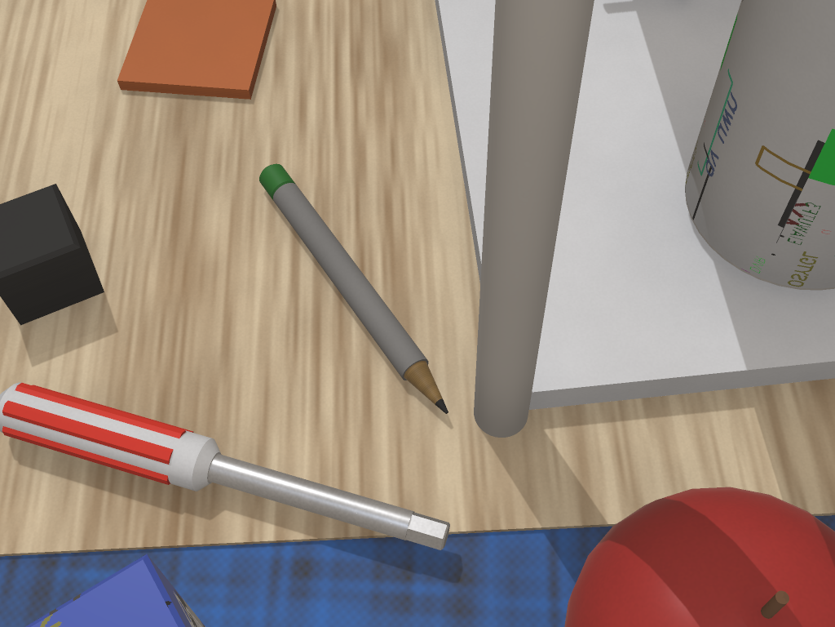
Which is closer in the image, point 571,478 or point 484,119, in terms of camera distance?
point 571,478

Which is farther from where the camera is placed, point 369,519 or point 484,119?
point 484,119

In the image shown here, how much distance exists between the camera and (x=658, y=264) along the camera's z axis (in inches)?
11.85

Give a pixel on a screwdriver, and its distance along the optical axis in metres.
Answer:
(189, 460), 0.268 metres

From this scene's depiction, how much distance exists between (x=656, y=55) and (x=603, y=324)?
4.36 inches

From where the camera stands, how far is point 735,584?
0.198 meters

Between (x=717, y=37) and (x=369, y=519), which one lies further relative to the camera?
(x=717, y=37)

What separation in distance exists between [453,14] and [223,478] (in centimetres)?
18.6

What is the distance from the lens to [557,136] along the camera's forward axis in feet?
0.584

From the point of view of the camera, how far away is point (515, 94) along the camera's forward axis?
0.555ft

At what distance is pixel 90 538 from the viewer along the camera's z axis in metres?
0.273

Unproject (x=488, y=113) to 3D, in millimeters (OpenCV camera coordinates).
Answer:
(23, -66, 334)

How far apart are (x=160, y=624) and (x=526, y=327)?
0.119 metres

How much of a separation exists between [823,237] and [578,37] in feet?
0.457

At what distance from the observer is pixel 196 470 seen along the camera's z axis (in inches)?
10.54

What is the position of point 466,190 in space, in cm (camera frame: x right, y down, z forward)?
(1.6, -4.0, 32.9)

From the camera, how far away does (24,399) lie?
278 mm

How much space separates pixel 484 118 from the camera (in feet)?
1.091
